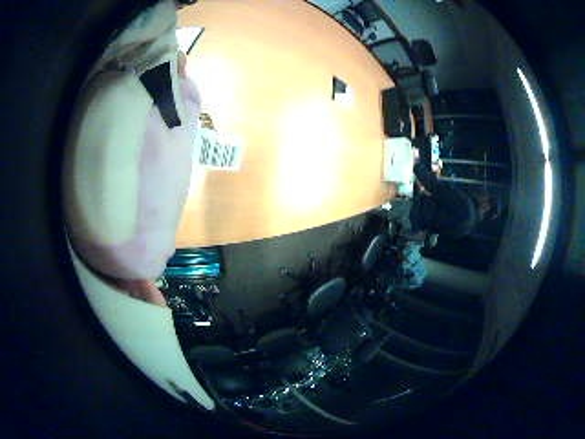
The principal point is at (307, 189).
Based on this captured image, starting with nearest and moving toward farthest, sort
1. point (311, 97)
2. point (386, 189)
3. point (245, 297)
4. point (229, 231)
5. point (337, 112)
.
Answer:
1. point (229, 231)
2. point (311, 97)
3. point (337, 112)
4. point (386, 189)
5. point (245, 297)

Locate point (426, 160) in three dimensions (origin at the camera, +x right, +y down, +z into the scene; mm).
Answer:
(1202, -282, 1099)

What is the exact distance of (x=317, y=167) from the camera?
0.582 meters

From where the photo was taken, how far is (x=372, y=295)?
1536 millimetres

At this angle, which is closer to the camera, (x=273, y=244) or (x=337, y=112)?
(x=337, y=112)

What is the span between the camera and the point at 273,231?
0.492 m

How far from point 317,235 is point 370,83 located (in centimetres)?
164.8

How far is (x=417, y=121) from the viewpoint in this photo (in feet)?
9.476

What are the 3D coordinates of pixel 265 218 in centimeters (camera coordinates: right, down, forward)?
(-15.3, 11.0, 47.0)

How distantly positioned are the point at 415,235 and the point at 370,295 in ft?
4.468

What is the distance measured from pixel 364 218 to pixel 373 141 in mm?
1792

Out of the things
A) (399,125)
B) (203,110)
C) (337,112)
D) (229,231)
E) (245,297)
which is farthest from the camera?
(245,297)

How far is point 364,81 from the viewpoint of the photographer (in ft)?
2.440

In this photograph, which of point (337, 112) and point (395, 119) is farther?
point (395, 119)

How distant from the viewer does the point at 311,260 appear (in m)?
1.594

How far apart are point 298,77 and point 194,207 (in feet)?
1.999

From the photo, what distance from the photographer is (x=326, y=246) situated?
178.9cm

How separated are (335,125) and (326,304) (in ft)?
5.229

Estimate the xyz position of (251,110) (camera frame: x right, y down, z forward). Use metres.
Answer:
(-0.188, -0.252, 0.391)

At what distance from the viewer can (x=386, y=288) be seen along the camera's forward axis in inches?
54.68

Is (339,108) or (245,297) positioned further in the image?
(245,297)

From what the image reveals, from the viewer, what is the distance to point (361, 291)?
1.322 m

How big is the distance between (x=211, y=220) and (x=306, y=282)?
169.2 centimetres
